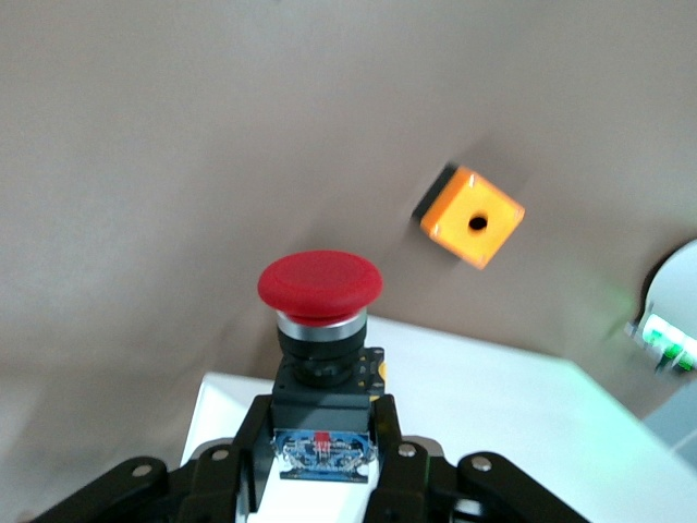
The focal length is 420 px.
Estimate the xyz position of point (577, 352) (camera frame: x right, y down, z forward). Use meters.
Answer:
(0.336, 0.132, 0.620)

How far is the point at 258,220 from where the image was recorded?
45.4 cm

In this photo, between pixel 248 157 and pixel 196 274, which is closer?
pixel 248 157

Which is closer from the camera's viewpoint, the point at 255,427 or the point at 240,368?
the point at 255,427

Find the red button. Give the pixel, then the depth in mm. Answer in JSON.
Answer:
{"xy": [319, 284], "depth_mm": 136}

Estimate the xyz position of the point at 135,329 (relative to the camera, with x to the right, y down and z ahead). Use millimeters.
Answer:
(-248, 76, 481)

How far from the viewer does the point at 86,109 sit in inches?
15.05

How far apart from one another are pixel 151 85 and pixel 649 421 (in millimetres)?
880

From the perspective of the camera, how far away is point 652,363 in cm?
66.0

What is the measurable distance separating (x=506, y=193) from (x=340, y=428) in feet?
1.371

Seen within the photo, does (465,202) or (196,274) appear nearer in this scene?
(465,202)

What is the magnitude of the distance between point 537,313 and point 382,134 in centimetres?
32.9

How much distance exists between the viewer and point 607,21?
43.0 cm

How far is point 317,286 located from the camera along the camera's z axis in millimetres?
136

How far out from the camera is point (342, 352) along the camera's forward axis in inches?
5.41

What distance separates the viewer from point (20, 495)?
549mm

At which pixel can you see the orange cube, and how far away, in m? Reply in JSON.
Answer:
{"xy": [467, 215], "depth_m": 0.423}

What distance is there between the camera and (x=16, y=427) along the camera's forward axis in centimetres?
50.6

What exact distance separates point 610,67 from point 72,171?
0.564 meters
